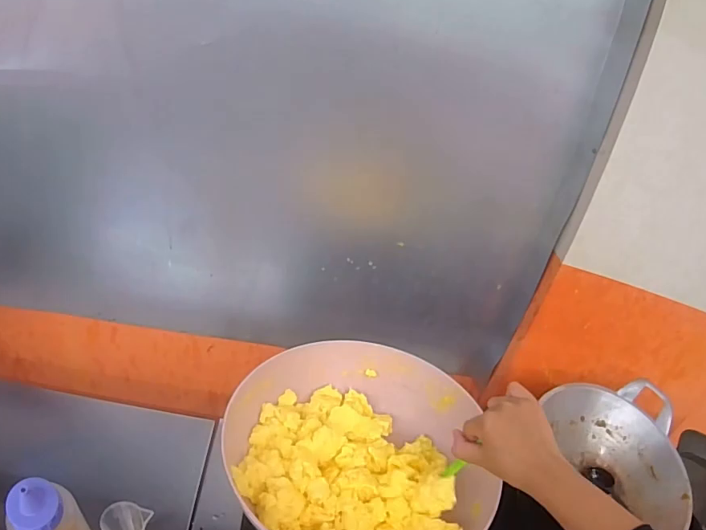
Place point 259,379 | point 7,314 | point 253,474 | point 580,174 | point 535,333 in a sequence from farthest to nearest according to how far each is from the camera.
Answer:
point 7,314 → point 535,333 → point 580,174 → point 259,379 → point 253,474

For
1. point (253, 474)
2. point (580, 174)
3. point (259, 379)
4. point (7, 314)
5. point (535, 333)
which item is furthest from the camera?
point (7, 314)

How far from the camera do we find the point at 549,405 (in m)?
0.639

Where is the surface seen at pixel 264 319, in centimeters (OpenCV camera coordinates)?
(-15.2, 9.2, 83.9)

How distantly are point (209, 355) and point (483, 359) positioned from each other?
491 mm

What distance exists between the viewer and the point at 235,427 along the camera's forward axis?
0.504 m

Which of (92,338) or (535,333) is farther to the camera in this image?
(92,338)

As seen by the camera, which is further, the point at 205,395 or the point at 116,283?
the point at 205,395

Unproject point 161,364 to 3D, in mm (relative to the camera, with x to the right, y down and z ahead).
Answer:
(-361, 178, 871)

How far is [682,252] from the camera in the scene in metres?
0.622

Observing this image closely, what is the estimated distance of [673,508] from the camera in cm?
51.1

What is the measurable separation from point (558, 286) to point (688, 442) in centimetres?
41.4

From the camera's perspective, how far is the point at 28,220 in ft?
2.249

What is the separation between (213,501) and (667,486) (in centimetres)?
65.8

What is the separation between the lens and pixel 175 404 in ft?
3.071

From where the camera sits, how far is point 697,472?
0.674 m

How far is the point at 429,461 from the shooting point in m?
0.542

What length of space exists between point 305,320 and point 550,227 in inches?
16.70

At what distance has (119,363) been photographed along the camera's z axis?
876 millimetres

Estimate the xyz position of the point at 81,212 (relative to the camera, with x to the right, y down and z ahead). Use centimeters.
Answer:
(-41.6, -9.8, 68.7)

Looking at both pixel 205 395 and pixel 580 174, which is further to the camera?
pixel 205 395

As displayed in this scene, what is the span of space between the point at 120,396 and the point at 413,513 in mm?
726

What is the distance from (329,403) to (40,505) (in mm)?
359
